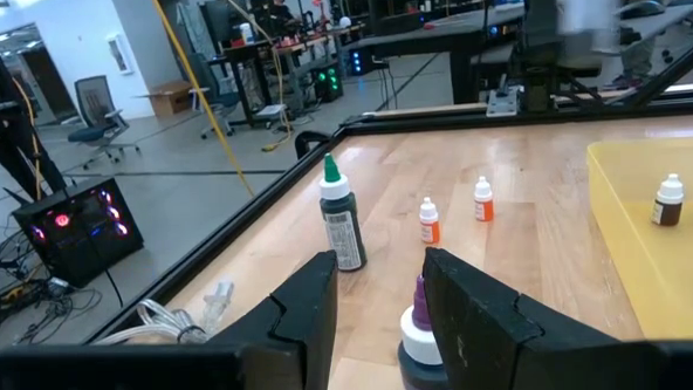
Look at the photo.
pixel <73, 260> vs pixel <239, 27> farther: Pixel <239, 27>
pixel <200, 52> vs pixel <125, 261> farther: Pixel <200, 52>
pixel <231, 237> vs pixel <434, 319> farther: Pixel <231, 237>
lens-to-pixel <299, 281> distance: 0.08 metres
